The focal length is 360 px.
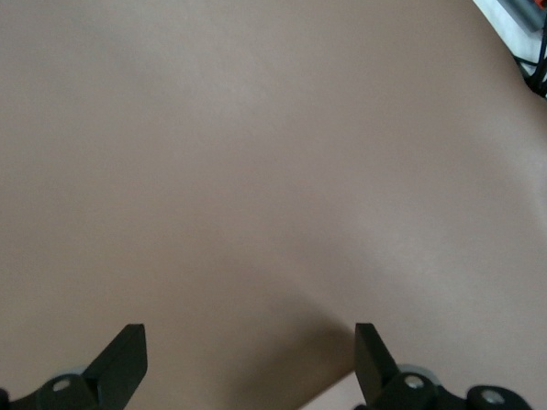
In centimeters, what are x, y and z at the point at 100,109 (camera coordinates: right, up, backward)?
(-22.8, 12.6, -46.9)

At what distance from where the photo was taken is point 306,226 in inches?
19.95

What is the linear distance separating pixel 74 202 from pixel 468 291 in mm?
590

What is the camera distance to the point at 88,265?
49.5 centimetres

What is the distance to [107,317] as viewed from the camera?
0.503 metres

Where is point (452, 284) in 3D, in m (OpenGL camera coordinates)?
(0.272, -0.122, -0.536)

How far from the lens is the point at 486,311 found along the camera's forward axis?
545 mm

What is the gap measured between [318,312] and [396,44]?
0.393 meters

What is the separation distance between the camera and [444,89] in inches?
19.58

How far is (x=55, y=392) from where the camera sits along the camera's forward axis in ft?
0.330

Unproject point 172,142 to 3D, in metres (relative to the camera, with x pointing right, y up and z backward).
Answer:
(-0.136, 0.083, -0.478)

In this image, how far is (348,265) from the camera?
1.702 feet

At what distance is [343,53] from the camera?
489 mm

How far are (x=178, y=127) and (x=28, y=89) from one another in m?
0.201

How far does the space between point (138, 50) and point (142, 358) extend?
0.434m

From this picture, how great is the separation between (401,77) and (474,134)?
0.439ft

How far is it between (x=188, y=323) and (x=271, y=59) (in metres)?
0.388

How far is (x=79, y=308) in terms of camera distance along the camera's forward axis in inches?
19.83
